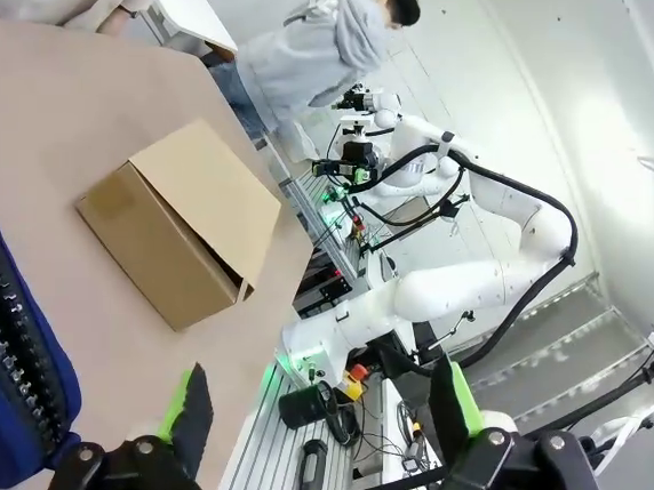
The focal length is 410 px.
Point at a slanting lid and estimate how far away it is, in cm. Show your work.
Position in the image: (192, 169)
Endpoints: (163, 138), (266, 248)
Span in the image = √((266 - 163)² + (248 - 138)²) = 151 px
True span ≈ 18.1 cm
Depth = focal length · true span / span in the image = 410 · 18.1 / 151 = 49.1 cm
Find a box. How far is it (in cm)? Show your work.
Position in the image: (184, 217)
Endpoints: (136, 155), (247, 293)
Span in the image = √((247 - 136)² + (293 - 155)²) = 177 px
True span ≈ 18.1 cm
Depth = focal length · true span / span in the image = 410 · 18.1 / 177 = 41.9 cm
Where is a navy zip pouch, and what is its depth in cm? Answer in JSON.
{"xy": [4, 400], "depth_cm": 15.7}
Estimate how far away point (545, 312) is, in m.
3.547
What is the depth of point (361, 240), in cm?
248.5
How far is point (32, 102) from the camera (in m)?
0.383
